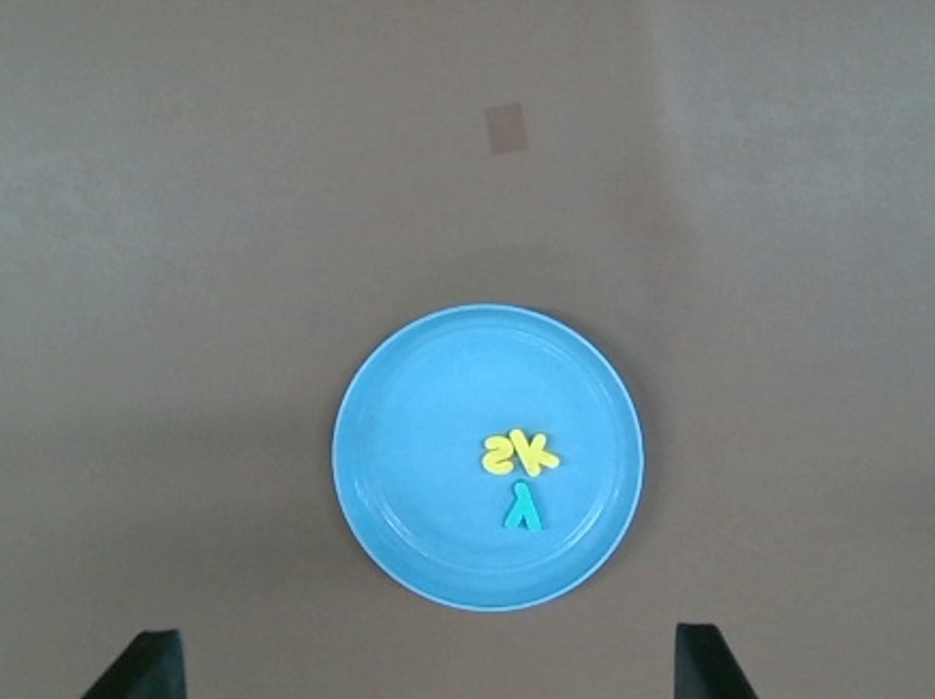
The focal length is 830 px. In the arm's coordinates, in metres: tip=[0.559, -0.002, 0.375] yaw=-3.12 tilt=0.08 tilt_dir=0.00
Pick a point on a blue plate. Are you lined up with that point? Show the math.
Blue plate: at (458, 501)
Spot straight below the gripper: (519, 375)
Offset right in the picture ≈ -0.041 m
Offset up in the picture ≈ -0.084 m
Picture right, in the arm's axes = (cos(yaw), sin(yaw)) = (cos(-3.12), sin(-3.12)) = (-1.000, -0.022)
Picture up, in the arm's axes = (-sin(yaw), cos(yaw)) = (0.022, -1.000)
Move = offset right × picture right + offset up × picture up = -0.041 × (-1.000, -0.022) + (-0.084) × (0.022, -1.000) = (0.039, 0.085) m
Target = tip + move = (0.559, -0.002) + (0.039, 0.085) = (0.598, 0.083) m
Distance to move = √(0.039² + 0.085²) = 0.094 m
Lined up (within 0.02 m)? 0.094 ≥ 0.02, so no
